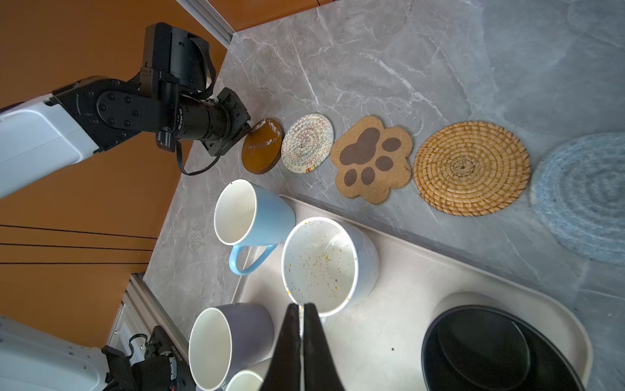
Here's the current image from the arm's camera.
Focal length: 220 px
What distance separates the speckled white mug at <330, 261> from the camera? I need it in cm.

30.2

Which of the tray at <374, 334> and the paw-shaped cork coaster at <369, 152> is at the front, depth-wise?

tray

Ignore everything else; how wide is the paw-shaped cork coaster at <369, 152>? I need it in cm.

12.0

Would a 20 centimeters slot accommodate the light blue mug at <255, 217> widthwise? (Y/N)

Y.

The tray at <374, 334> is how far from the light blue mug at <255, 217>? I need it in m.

0.194

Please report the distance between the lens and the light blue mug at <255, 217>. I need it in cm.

27.0

